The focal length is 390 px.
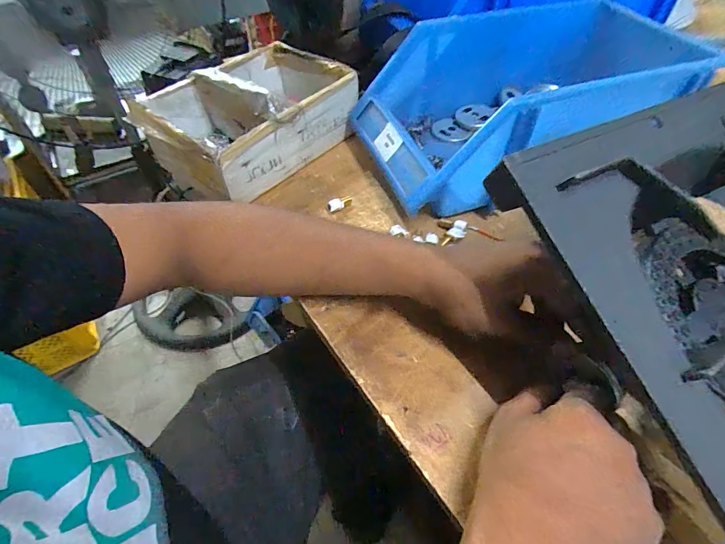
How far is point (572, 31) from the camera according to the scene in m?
0.465

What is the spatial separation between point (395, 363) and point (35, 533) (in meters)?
0.232

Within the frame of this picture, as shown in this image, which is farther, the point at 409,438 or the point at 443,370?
the point at 443,370

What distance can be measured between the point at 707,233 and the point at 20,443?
0.471m

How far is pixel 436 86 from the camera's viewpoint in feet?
1.597

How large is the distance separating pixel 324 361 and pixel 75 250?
14.40 inches

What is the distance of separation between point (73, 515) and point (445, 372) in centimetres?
25.3

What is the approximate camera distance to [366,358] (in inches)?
12.42

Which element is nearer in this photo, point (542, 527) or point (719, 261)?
point (542, 527)

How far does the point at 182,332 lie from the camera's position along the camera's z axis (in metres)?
1.246

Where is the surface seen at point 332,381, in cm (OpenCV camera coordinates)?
(-4.4, 16.3, 57.8)

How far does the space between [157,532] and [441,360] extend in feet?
0.783

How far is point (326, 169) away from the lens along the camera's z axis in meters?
0.471

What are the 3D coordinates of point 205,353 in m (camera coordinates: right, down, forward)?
(-0.488, 0.253, 1.206)

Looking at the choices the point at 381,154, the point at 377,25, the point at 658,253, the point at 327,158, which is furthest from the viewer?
the point at 377,25

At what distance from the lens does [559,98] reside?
12.89 inches

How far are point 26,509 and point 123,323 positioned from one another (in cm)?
124.1

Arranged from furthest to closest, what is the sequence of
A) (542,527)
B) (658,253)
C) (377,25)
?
1. (377,25)
2. (658,253)
3. (542,527)

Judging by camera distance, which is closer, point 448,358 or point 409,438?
point 409,438

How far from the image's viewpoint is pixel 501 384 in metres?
0.299

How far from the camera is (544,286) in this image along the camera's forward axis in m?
0.268

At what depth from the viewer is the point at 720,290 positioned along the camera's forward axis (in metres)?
0.290

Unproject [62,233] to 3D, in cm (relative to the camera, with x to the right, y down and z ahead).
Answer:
(-21.0, -2.7, 27.3)
